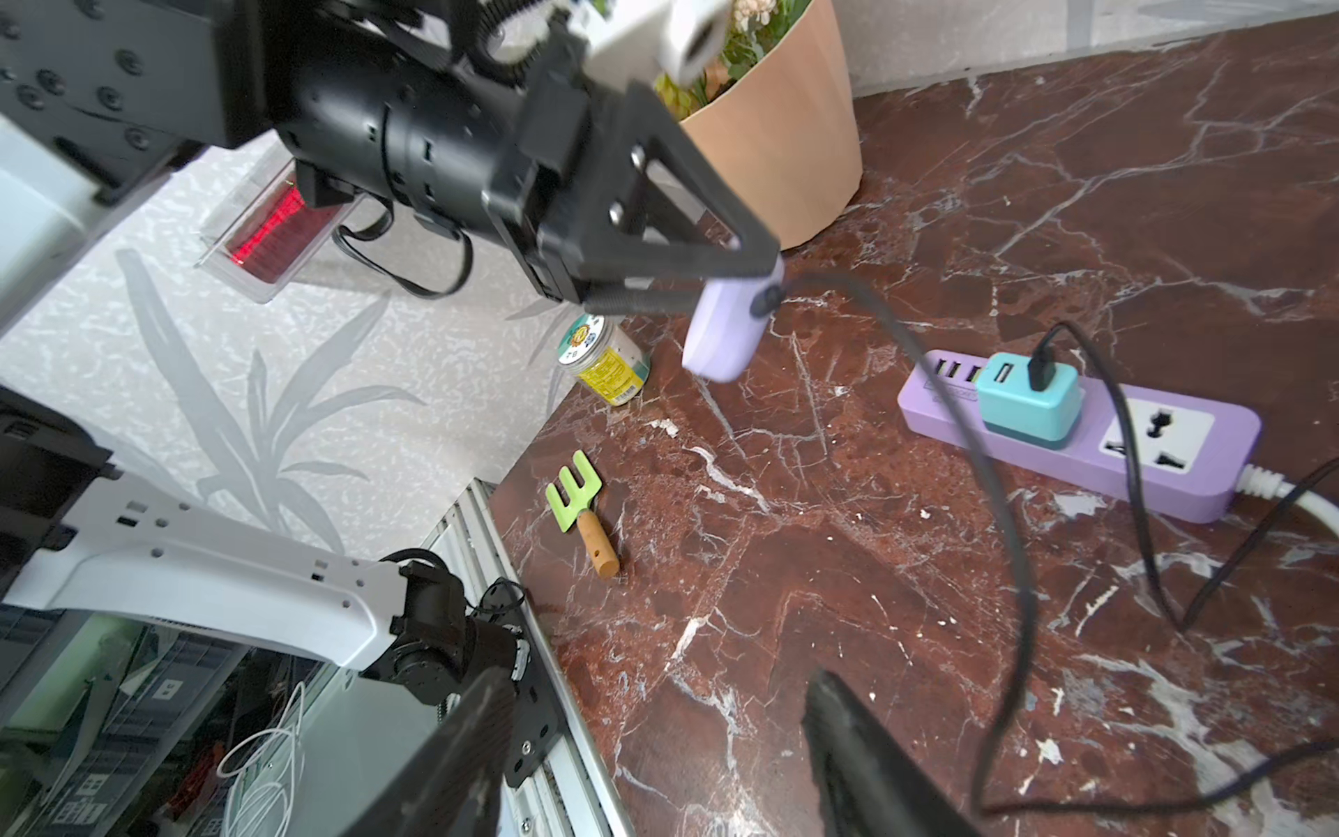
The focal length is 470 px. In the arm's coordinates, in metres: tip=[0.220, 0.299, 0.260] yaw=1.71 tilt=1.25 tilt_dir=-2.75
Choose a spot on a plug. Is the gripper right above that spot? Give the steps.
Plug: pixel (1025, 413)
Going straight down, the gripper lands at: (942, 791)
Error right in the picture ≈ 0.106 m
Error up in the picture ≈ 0.146 m
Picture right, in the arm's axes = (cos(yaw), sin(yaw)) = (cos(1.71), sin(1.71)) = (-0.139, 0.990)
Picture up, in the arm's axes = (-sin(yaw), cos(yaw)) = (-0.990, -0.139)
Move = error right × picture right + error up × picture up = 0.106 × (-0.139, 0.990) + 0.146 × (-0.990, -0.139) = (-0.159, 0.085) m
Goal = tip + move = (0.220, 0.299) + (-0.159, 0.085) = (0.061, 0.384) m
Length of the move = √((-0.159)² + 0.085²) = 0.180 m
Lined up (within 0.02 m)? 0.180 ≥ 0.02, so no
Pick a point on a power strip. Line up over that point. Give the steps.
Power strip: pixel (1197, 434)
Going straight down, the gripper lands at: (942, 791)
Error right in the picture ≈ 0.167 m
Error up in the picture ≈ 0.127 m
Picture right, in the arm's axes = (cos(yaw), sin(yaw)) = (cos(1.71), sin(1.71)) = (-0.139, 0.990)
Picture up, in the arm's axes = (-sin(yaw), cos(yaw)) = (-0.990, -0.139)
Move = error right × picture right + error up × picture up = 0.167 × (-0.139, 0.990) + 0.127 × (-0.990, -0.139) = (-0.149, 0.148) m
Goal = tip + move = (0.220, 0.299) + (-0.149, 0.148) = (0.071, 0.447) m
Length of the move = √((-0.149)² + 0.148²) = 0.210 m
Lined up already (within 0.02 m)? 0.210 ≥ 0.02, so no
